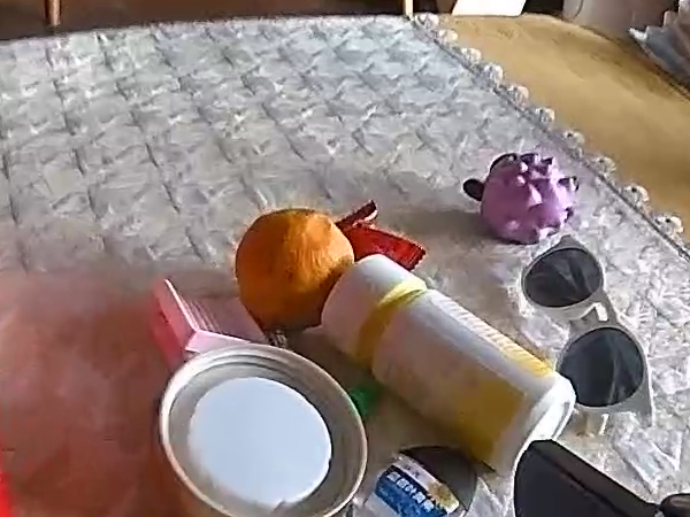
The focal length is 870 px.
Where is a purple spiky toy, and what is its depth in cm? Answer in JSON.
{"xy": [529, 201], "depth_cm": 43.6}
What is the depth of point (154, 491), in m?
0.315
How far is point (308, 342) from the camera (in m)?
0.385
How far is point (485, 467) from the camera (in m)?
0.333
